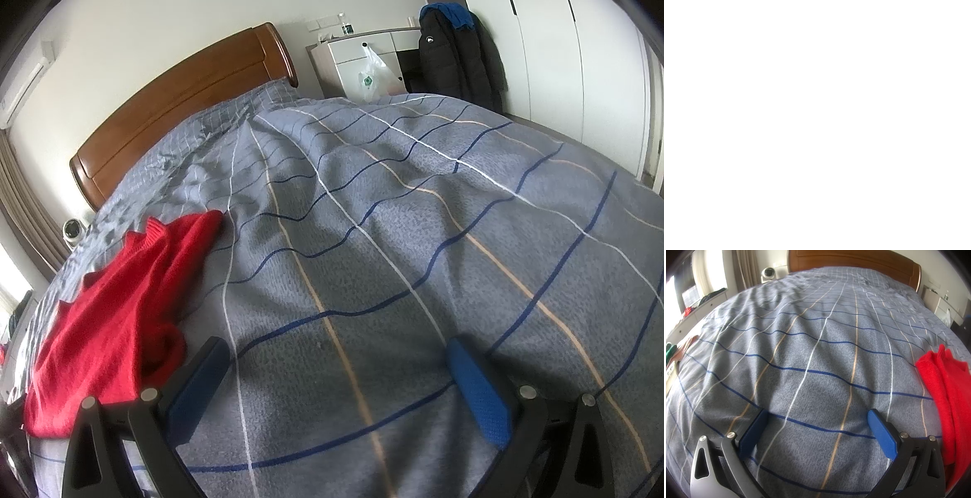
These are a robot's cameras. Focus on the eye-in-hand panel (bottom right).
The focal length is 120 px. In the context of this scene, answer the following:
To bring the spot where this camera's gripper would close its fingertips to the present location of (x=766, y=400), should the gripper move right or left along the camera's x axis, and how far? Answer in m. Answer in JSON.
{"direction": "left", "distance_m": 0.046}

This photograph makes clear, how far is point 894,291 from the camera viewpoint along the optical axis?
61.2 centimetres

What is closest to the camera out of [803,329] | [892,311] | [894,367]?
[894,367]

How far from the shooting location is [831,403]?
3.72 inches

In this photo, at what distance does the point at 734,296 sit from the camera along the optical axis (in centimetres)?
35.0

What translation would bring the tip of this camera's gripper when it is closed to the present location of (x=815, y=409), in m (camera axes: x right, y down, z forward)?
(-0.001, -0.008, -0.039)

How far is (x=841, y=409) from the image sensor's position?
0.300ft

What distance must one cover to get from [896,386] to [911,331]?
185 mm

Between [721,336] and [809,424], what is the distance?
228 millimetres

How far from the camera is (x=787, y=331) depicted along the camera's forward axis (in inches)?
6.12

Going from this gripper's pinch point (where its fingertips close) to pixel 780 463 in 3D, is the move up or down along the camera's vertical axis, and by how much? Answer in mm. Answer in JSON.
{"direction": "down", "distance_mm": 30}

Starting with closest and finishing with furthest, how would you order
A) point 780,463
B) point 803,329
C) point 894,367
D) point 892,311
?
point 780,463 → point 894,367 → point 803,329 → point 892,311

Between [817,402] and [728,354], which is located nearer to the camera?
[817,402]

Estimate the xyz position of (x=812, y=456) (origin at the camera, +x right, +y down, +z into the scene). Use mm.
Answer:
(-4, 57, 68)

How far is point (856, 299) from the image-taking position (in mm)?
274

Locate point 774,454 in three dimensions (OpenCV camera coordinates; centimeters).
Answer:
(-3.2, 5.9, 6.9)

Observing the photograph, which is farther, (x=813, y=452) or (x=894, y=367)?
(x=894, y=367)

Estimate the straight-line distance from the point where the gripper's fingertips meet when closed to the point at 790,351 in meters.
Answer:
0.071

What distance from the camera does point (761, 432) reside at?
0.079 meters

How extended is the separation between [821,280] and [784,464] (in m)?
0.805

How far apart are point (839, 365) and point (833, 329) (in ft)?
0.218

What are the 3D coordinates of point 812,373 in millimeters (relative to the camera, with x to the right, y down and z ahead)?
(-6, -3, 113)

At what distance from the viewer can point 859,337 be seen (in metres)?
0.144

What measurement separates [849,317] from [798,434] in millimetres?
192

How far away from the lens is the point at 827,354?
12.8cm

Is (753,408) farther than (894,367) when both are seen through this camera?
No

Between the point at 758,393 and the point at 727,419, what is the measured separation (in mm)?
43
